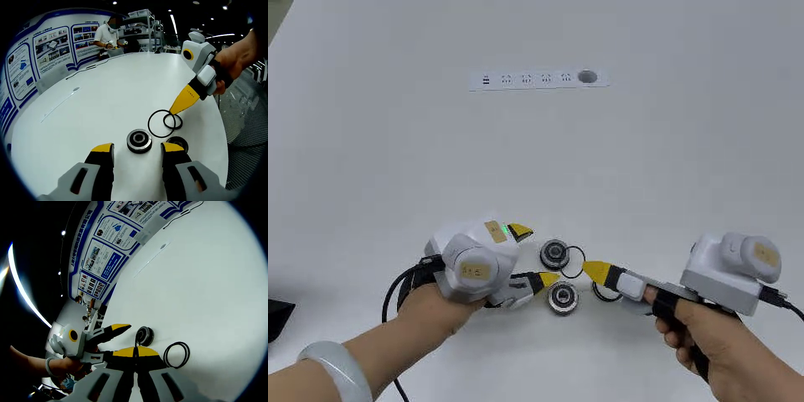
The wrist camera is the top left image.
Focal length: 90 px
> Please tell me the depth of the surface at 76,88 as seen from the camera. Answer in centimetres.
It's 39.0 cm away.
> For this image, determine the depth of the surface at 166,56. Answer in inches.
It's about 37.4 in away.
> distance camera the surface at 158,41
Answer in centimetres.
It's about 293.8 cm away.
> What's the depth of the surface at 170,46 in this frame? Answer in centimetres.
Looks like 456.0 cm.
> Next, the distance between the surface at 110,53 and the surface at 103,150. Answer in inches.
I'd say 61.5 in.
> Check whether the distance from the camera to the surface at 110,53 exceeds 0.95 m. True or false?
true
